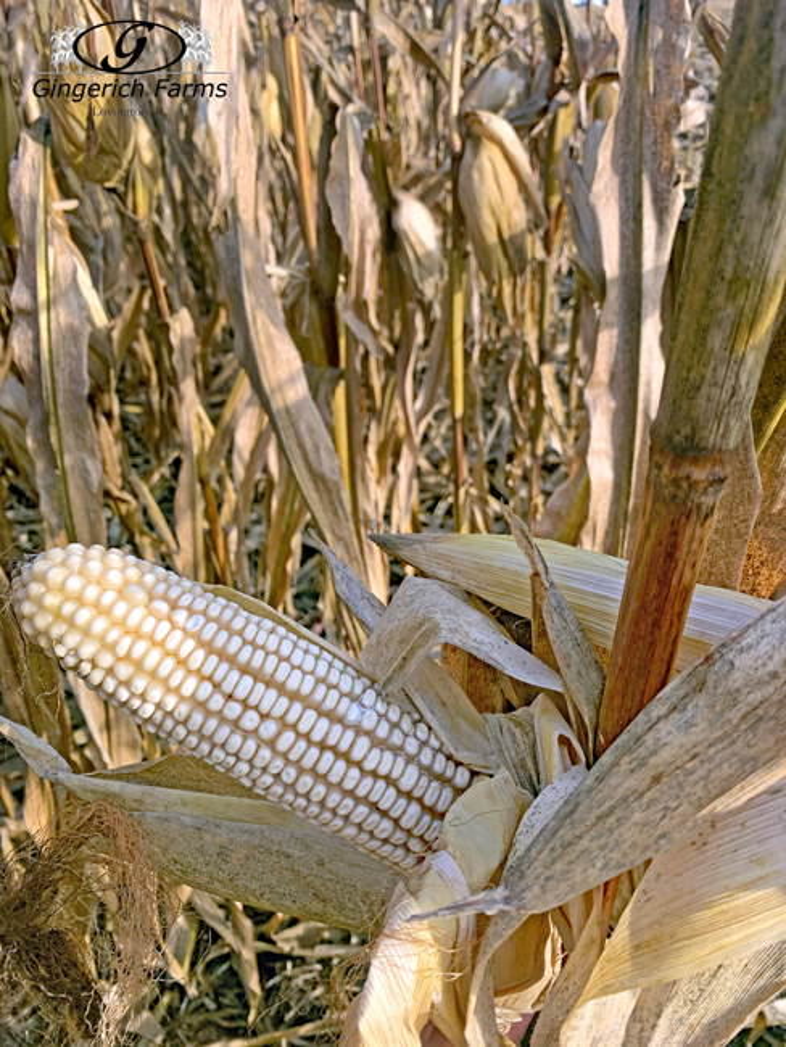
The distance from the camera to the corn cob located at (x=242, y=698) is 0.434 m.
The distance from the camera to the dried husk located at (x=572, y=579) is 0.454 m.
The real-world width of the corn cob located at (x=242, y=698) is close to 0.056 m.
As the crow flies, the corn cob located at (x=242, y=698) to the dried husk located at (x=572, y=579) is 0.132 m.
